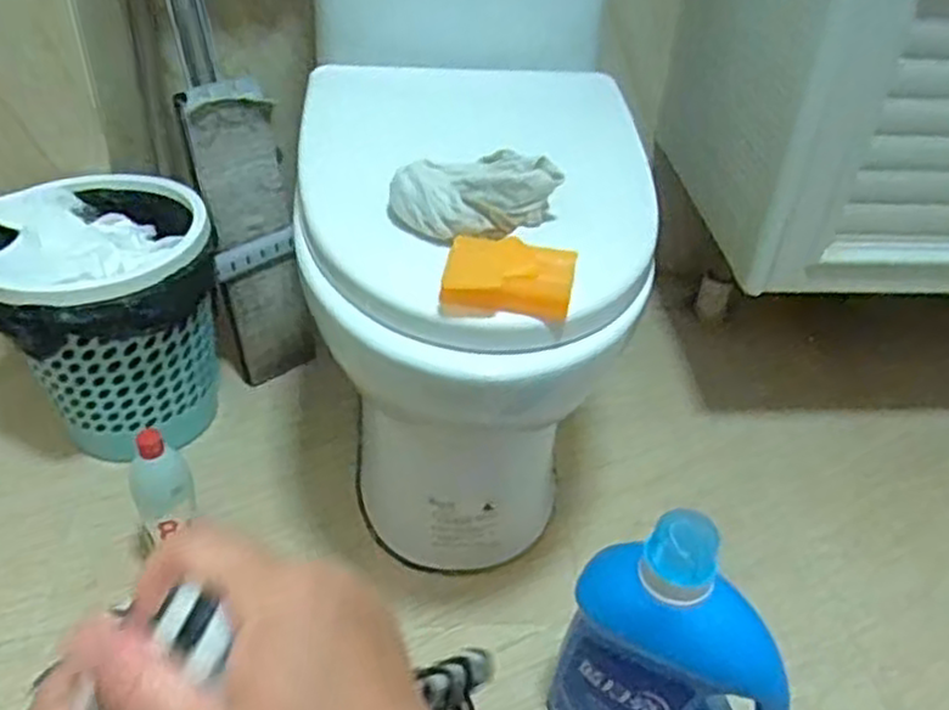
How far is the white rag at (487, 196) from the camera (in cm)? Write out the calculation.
Edges: (388, 204), (563, 182)
True size ≈ 15.2 cm
Size in pixels = √((563 - 388)² + (204 - 182)²) = 176 px
Focal length ≈ 820 px
Distance from the camera = focal length × true size / size in pixels = 820 × 15.2 / 176 = 70.8 cm
